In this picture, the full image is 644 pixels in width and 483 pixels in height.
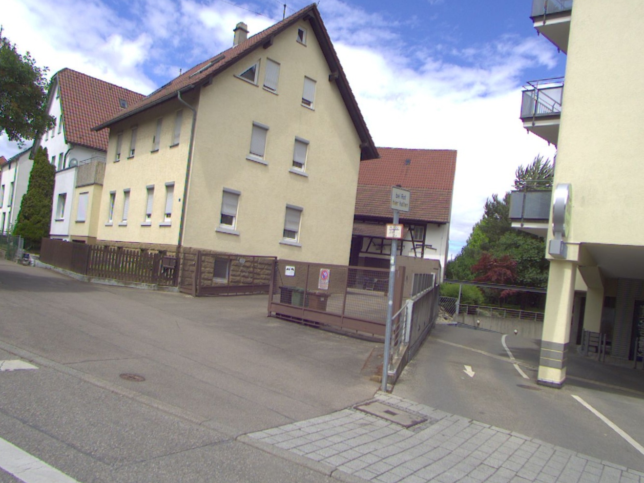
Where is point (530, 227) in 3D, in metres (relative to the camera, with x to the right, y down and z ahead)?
(5.74, -0.37, 13.48)

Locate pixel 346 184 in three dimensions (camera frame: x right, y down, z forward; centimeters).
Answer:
(121, -270, 2408)

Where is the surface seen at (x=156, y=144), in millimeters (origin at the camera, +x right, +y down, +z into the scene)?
(-7331, -4117, 21496)

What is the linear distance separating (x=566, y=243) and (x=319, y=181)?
14346mm

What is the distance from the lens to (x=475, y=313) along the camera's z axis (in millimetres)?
33532

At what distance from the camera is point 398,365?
27.0 feet

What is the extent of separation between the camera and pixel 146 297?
1539cm

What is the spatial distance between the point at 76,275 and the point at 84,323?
9.98 m

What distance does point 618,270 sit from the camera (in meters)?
16.2

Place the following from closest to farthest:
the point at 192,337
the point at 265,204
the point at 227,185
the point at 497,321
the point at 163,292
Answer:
the point at 192,337
the point at 163,292
the point at 227,185
the point at 265,204
the point at 497,321

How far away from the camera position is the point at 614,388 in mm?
11519

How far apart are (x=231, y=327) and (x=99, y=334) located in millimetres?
3428

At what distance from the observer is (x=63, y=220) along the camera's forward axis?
28804 mm

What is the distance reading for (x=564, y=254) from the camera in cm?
970

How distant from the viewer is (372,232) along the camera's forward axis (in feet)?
122

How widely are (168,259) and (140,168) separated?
6468 millimetres

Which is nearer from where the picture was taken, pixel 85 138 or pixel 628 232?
pixel 628 232

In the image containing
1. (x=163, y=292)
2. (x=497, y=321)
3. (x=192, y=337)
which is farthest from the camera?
(x=497, y=321)

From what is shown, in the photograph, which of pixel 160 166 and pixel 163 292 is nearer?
pixel 163 292

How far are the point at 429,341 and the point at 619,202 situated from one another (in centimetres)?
833

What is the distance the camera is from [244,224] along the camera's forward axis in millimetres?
20135

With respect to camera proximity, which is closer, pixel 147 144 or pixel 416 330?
pixel 416 330

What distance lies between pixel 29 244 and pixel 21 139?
21.1m
